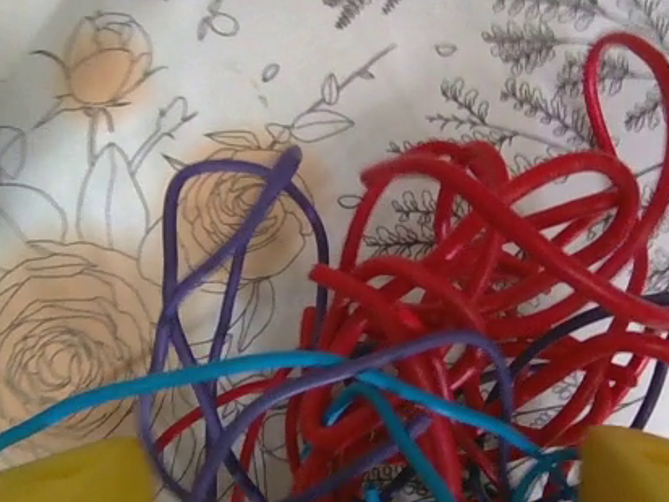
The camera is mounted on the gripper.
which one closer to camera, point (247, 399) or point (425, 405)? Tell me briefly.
Should be point (425, 405).
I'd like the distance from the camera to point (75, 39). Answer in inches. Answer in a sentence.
The camera is 4.8 in from point (75, 39).
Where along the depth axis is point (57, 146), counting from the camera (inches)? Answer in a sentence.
The depth is 4.6 in.
